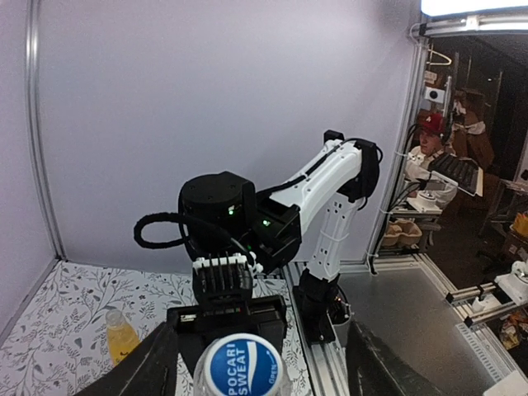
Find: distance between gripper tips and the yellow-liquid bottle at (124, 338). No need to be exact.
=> 37 centimeters
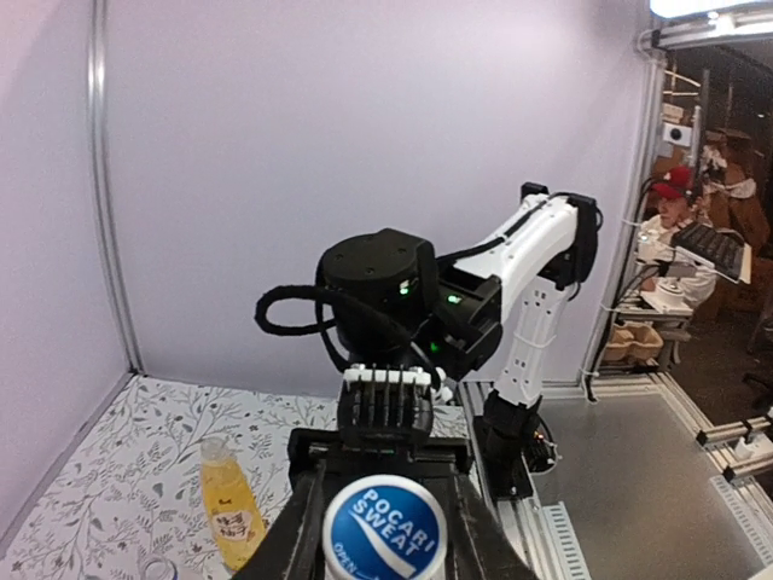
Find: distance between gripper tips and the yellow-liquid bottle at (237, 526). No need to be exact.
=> 40 centimeters
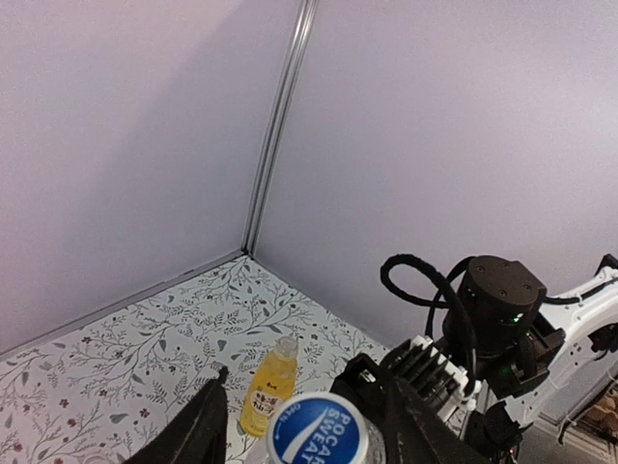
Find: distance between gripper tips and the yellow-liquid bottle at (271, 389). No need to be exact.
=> 35 centimeters
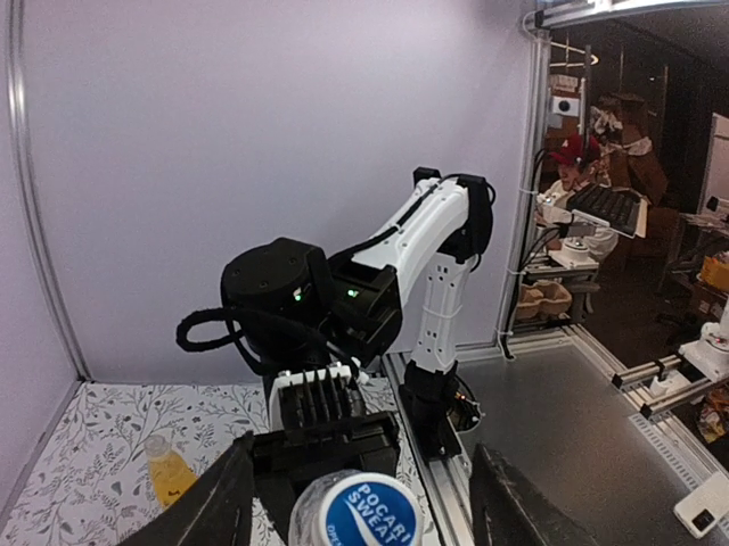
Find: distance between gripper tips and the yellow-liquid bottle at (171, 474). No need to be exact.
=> 39 centimeters
